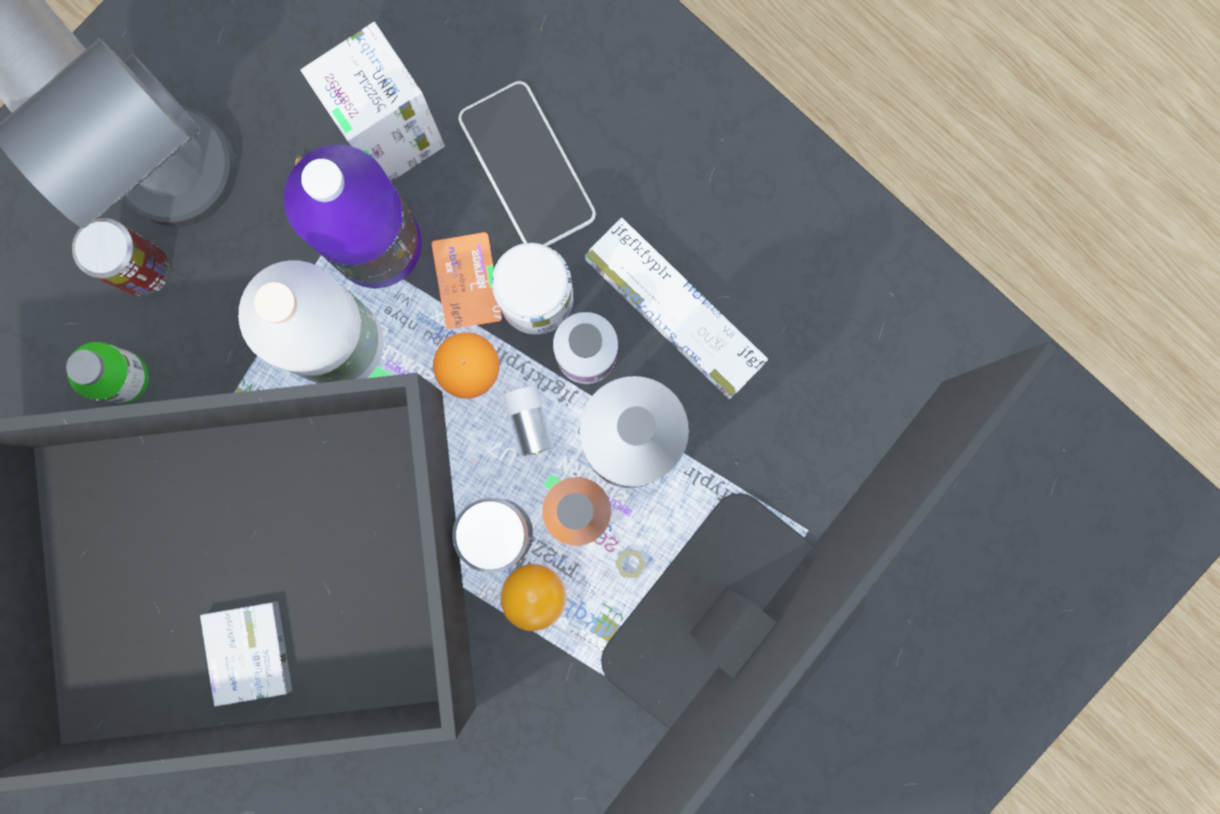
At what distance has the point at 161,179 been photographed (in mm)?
1500

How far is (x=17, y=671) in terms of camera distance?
1475 mm

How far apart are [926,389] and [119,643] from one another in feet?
2.63

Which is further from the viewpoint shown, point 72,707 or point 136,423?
point 72,707

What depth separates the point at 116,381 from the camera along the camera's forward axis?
1507mm

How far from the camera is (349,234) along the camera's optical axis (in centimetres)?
135.0

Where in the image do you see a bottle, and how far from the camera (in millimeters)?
(577, 511), 1356 millimeters

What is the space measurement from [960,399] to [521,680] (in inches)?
20.81

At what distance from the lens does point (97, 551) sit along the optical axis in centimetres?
157.9

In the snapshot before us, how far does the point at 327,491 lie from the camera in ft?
5.19

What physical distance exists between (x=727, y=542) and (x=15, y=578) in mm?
647

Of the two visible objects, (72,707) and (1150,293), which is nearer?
(72,707)

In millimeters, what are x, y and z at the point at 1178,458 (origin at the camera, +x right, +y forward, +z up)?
(541, 1594, -49)

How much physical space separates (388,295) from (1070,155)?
1295 mm

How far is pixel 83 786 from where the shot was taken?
1.57 m

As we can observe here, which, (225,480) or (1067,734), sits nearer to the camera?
(225,480)

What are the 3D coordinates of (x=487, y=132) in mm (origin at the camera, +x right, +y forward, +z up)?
(-117, 1602, 263)

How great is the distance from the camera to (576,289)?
1.60m
